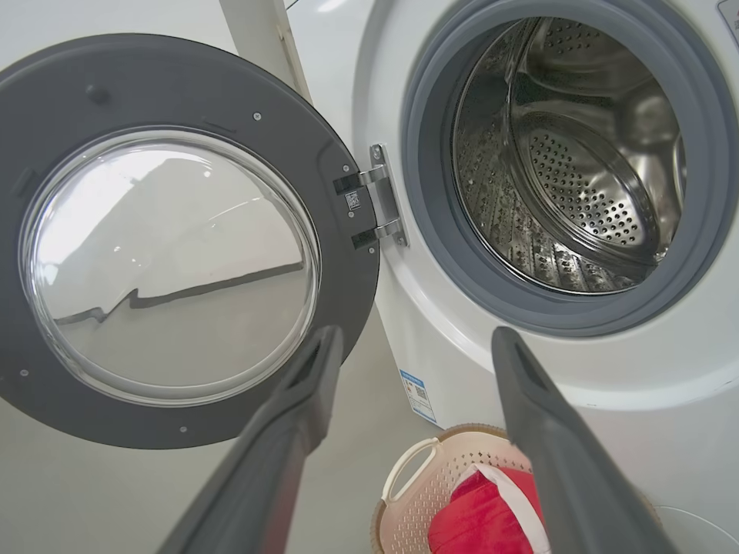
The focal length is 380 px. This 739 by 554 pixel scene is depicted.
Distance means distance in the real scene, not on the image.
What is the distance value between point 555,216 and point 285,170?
48.2 centimetres

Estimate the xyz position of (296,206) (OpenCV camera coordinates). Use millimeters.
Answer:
(-83, -81, 442)

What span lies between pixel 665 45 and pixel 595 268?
1.490 ft

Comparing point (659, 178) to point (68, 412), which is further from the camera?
point (659, 178)

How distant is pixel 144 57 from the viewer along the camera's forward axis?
0.359 m

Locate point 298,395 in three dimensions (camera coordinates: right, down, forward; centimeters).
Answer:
(-1.5, 2.5, 8.0)

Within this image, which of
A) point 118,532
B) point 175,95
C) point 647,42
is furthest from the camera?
point 118,532

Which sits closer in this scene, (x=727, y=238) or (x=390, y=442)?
(x=727, y=238)

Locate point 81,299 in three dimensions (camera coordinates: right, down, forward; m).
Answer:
(-0.271, 0.021, 0.373)

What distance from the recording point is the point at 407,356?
628 mm

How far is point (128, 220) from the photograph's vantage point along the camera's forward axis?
378mm

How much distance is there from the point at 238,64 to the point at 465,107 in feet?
0.844

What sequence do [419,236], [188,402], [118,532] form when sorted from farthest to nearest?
[118,532] → [419,236] → [188,402]

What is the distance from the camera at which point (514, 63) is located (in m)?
0.560

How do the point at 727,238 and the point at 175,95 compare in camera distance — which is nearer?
the point at 727,238

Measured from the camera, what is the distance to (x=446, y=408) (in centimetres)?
61.2

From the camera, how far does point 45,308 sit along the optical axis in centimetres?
37.0

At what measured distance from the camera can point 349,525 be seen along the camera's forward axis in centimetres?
54.5

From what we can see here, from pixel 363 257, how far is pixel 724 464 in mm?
421

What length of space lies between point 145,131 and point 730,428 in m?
0.579

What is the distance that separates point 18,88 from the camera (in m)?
0.333

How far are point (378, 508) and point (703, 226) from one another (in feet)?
1.388

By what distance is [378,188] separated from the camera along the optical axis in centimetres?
49.3
